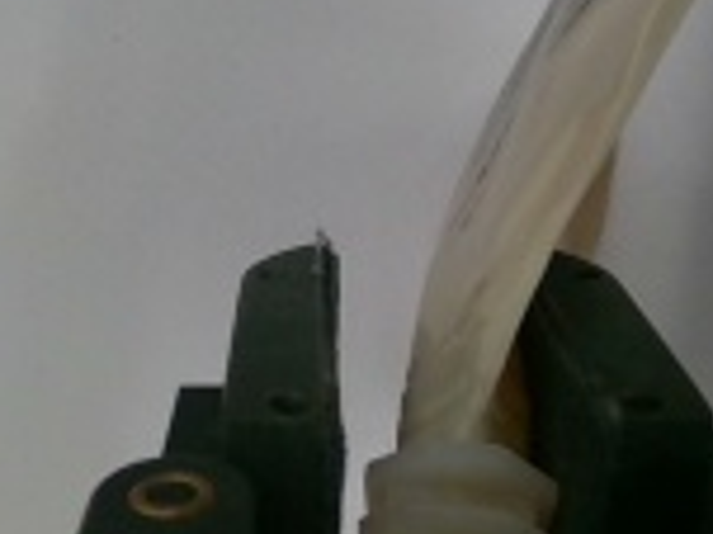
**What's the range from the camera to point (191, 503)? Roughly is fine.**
About 0.07 metres.

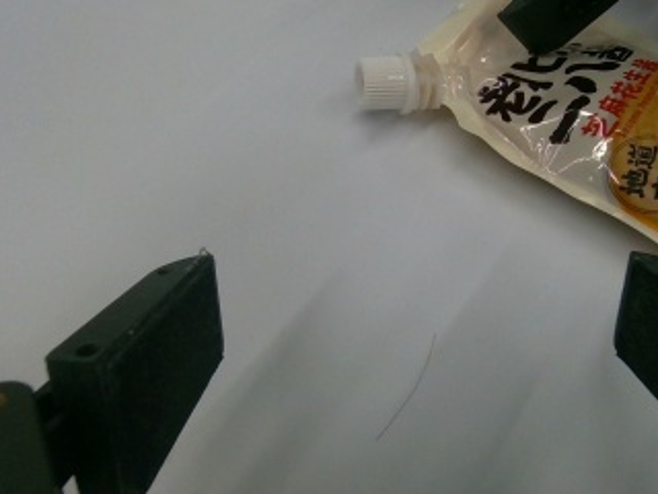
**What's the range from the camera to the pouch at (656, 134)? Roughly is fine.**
About 0.12 metres.

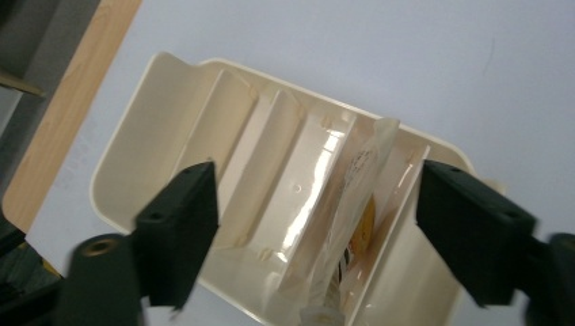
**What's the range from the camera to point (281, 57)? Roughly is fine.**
About 0.28 metres.

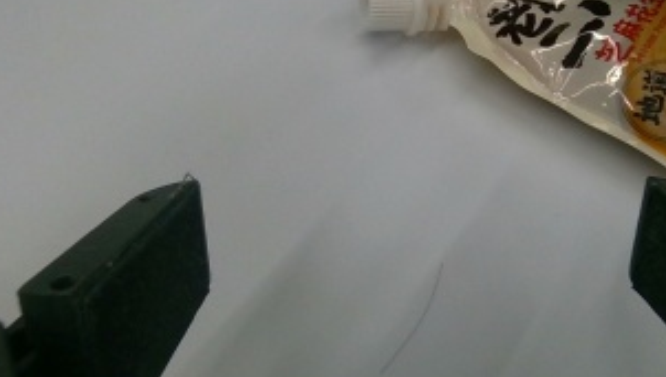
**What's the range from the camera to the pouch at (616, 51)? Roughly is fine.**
About 0.13 metres.

